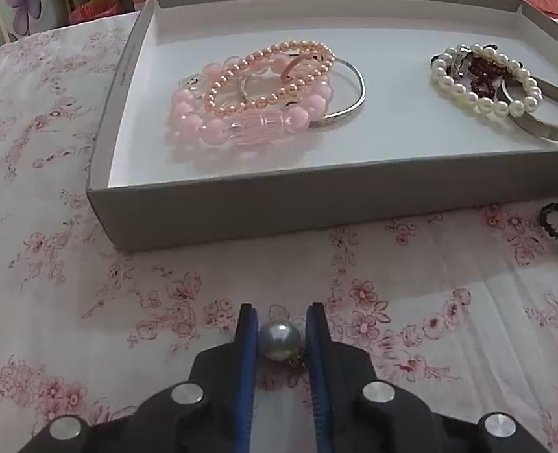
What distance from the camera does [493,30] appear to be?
0.920ft

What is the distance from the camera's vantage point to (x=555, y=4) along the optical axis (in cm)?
89.7

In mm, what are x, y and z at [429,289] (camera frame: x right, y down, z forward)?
(54, 23, 136)

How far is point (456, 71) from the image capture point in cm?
22.2

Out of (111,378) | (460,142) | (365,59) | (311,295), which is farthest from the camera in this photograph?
(365,59)

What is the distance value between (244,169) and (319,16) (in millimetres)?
172

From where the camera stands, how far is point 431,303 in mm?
132

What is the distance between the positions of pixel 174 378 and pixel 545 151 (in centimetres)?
16.2

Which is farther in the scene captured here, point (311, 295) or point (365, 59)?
point (365, 59)

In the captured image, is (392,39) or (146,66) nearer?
(146,66)

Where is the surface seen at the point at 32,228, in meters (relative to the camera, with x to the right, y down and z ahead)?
(-0.111, 0.001, 0.154)

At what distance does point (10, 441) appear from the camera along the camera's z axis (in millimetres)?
97

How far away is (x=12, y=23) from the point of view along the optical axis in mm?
1155

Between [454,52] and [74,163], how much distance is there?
0.234 meters

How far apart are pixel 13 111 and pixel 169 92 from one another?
115 millimetres

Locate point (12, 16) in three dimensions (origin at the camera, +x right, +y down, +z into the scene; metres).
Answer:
(-1.059, -0.828, 1.154)

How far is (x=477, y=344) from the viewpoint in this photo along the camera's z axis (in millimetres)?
122

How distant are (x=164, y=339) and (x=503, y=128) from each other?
0.201 m

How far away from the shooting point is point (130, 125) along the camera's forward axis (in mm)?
178

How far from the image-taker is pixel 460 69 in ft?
0.730

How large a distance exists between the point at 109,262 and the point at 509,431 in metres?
0.141

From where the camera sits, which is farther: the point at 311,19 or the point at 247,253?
the point at 311,19

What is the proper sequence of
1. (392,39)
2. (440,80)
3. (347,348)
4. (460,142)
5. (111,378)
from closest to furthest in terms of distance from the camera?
(347,348) → (111,378) → (460,142) → (440,80) → (392,39)
